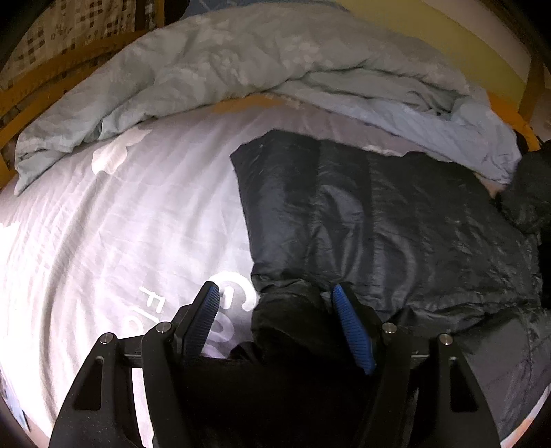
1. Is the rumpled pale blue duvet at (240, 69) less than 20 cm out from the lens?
No
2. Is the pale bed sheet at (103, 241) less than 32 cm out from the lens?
Yes
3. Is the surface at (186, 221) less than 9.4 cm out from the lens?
No
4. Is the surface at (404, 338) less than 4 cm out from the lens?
No
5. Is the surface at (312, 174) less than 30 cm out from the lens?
Yes
